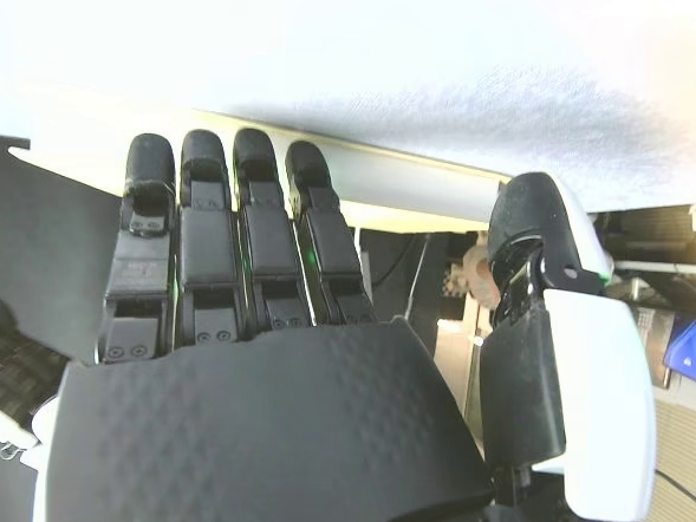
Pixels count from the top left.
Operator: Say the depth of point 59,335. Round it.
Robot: 44 centimeters, roughly.
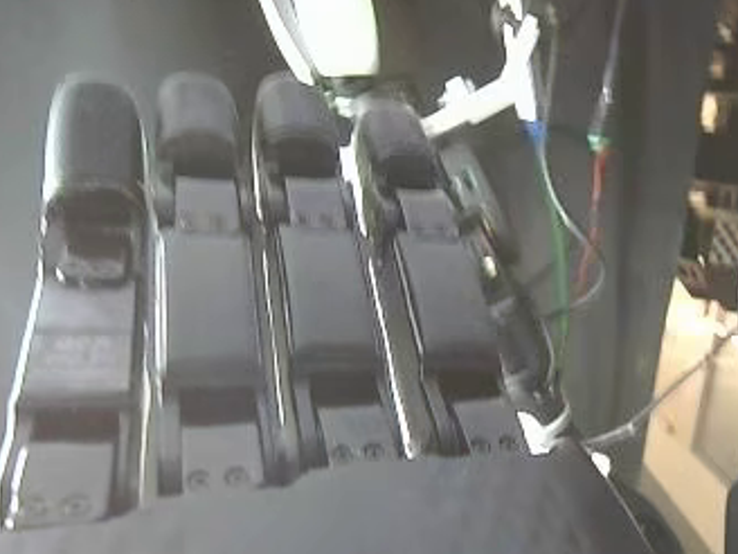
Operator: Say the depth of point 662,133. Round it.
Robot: 92 centimeters, roughly.
